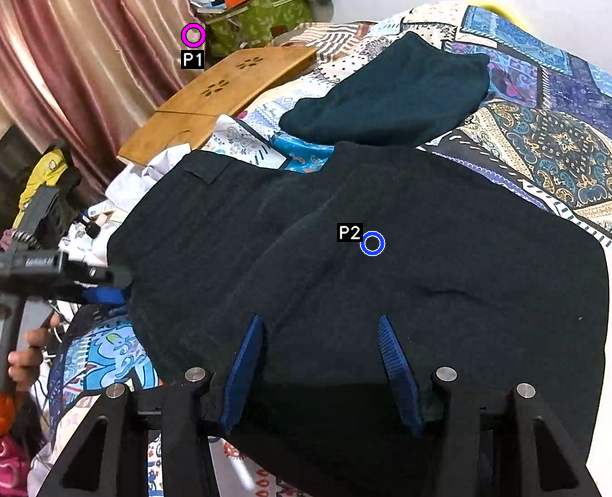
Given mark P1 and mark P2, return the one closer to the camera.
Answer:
Mark P2.
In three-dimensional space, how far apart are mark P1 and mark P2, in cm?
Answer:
~169.0cm.
